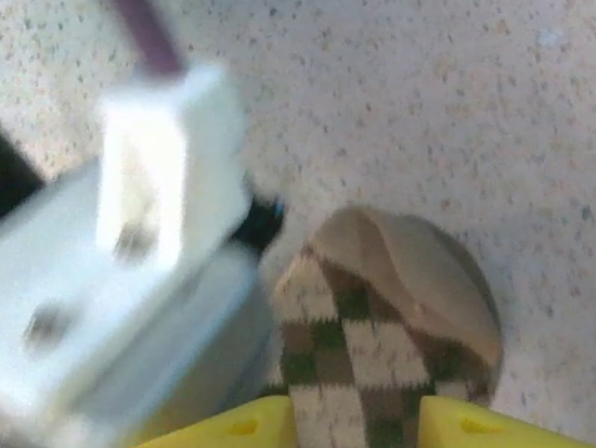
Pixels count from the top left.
Who is nearer to the camera, the spot at (500, 64) or the spot at (217, 93)?
the spot at (217, 93)
Depth of the spot at (60, 393) from the viewer? A rough figure will do.
Approximately 9 centimetres.
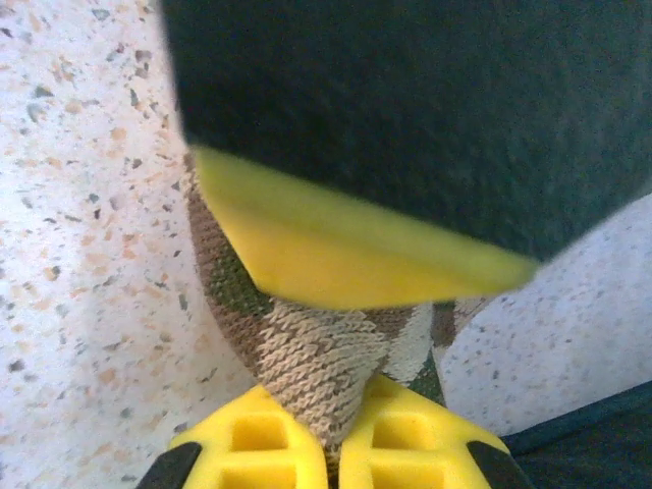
Depth of the spot at (171, 415) from the viewer? A rough figure will do.
Approximately 10 centimetres.
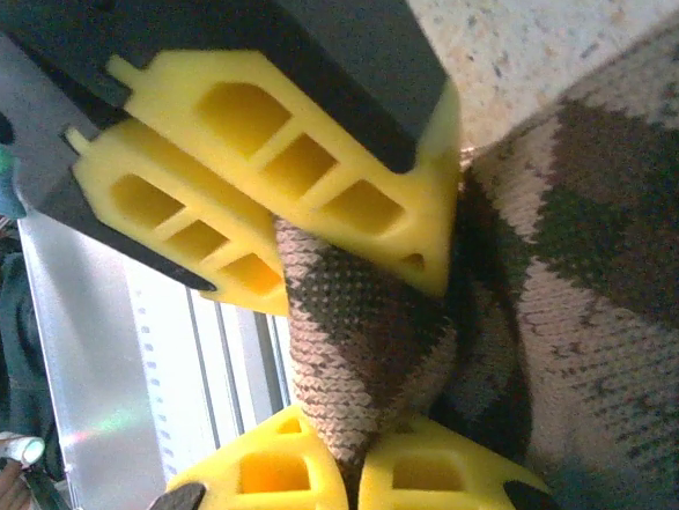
Depth of the spot at (14, 124) from the viewer? A rough figure will do.
Approximately 7 centimetres.
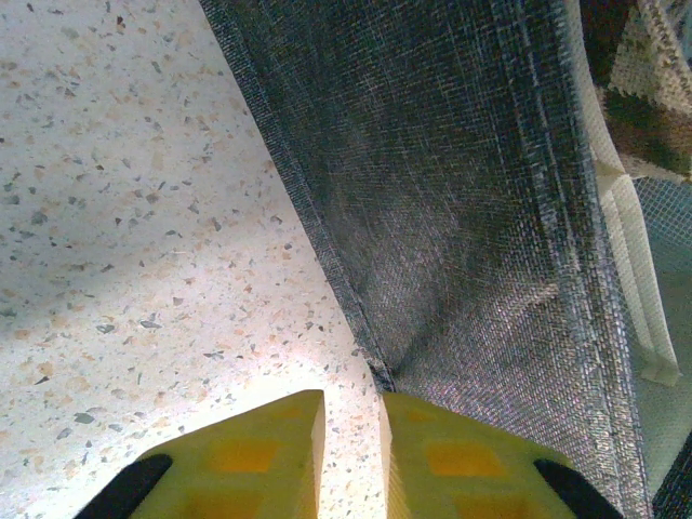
Depth of the spot at (539, 240) from the viewer? A rough figure will do.
Approximately 8 centimetres.
